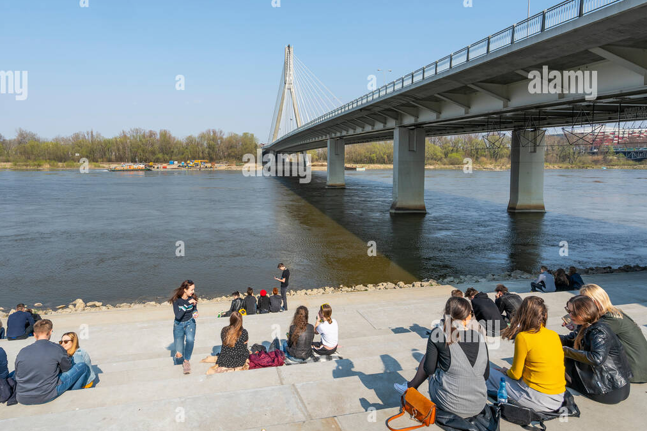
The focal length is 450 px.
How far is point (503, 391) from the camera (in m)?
4.45
